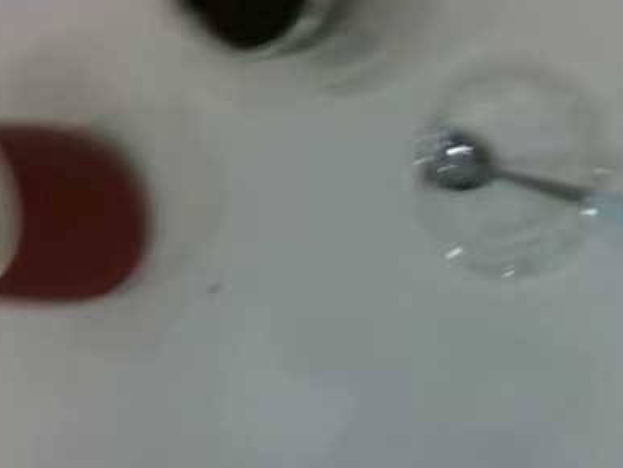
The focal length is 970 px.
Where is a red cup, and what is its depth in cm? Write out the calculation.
Location: (21, 210)
Edges: (22, 297), (33, 127)
Size in pixels = sqrt((33 - 22)**2 + (297 - 127)**2) = 170 px
True size ~ 8.3 cm
Depth = focal length * true size / size in pixels = 970 * 8.3 / 170 = 47.4 cm
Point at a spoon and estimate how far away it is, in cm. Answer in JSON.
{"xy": [463, 162], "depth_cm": 42.8}
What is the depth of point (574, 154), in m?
0.407
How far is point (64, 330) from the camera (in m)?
0.550
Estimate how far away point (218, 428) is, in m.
0.513
